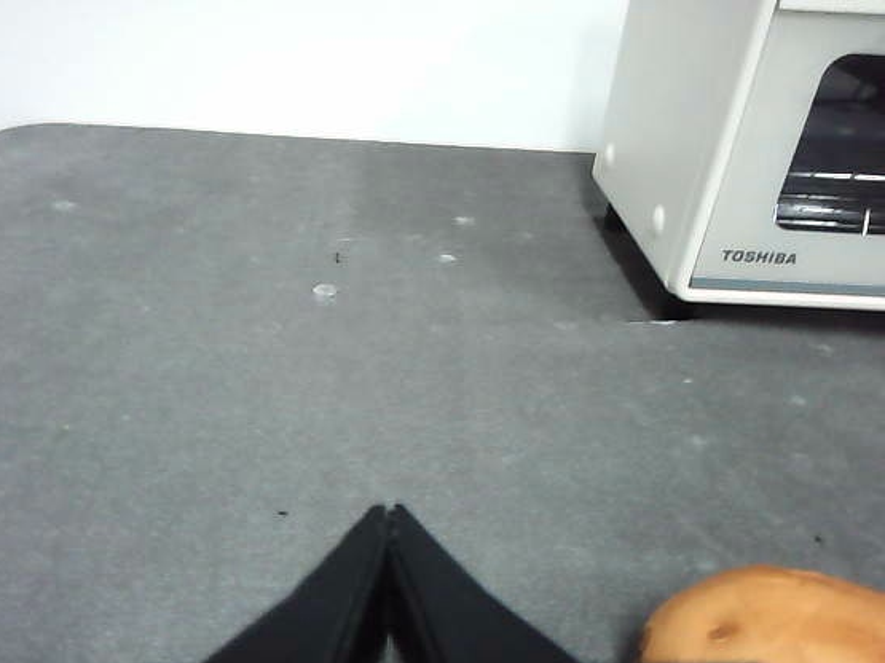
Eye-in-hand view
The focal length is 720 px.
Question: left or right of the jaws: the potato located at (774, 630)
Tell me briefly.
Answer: From what I can see, right.

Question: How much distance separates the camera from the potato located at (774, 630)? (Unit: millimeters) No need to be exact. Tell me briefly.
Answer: I'd say 195 mm.

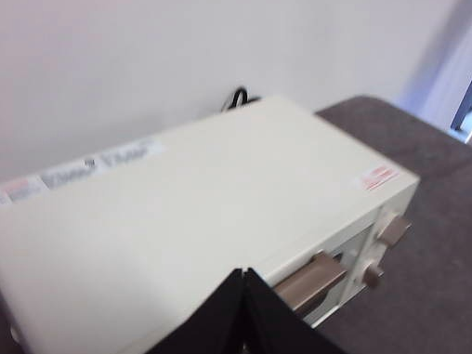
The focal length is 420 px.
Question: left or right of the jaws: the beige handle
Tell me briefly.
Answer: From what I can see, right.

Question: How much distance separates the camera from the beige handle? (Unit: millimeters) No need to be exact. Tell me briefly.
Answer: I'd say 324 mm.

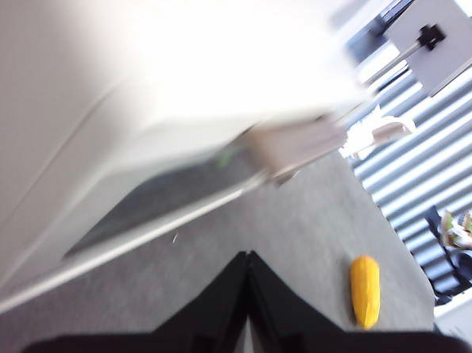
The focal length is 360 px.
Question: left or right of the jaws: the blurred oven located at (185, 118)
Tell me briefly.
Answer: From what I can see, left.

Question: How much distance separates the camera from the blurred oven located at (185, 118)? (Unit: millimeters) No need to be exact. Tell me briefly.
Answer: I'd say 113 mm.

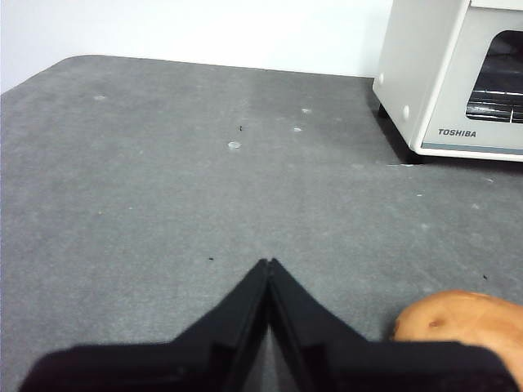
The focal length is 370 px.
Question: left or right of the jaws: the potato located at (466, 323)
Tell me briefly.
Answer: From what I can see, right.

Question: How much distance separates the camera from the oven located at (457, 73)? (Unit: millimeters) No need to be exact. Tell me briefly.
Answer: I'd say 363 mm.

